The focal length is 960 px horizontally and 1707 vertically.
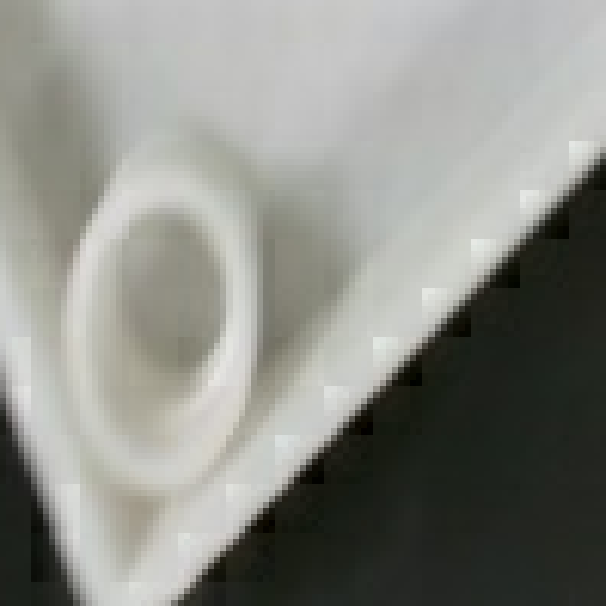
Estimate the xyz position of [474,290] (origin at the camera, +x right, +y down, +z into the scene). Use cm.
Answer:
(3.7, -0.1, 20.6)

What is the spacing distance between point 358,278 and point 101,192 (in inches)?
2.10

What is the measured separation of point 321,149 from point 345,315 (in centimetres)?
2.0

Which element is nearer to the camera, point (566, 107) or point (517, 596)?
point (566, 107)

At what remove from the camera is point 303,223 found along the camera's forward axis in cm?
20.2

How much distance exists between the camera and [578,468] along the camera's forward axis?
0.699ft

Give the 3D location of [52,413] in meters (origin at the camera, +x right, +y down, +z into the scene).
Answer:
(-0.047, 0.012, 0.187)

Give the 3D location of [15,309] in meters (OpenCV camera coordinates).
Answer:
(-0.053, 0.000, 0.185)

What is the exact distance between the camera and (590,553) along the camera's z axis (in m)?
0.216

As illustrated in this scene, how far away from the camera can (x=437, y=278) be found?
189 millimetres

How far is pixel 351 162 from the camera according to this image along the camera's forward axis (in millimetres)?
201

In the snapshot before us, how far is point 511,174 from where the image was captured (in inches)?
7.61

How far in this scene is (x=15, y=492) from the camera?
20.7 cm

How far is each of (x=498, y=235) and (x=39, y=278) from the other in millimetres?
90

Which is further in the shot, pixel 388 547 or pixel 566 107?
pixel 388 547

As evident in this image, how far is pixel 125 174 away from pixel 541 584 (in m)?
0.104

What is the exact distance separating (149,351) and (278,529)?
0.116 ft

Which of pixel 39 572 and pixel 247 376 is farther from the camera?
pixel 39 572

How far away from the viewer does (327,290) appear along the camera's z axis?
20.4 centimetres

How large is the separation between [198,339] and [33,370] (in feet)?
0.112

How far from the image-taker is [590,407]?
0.211m
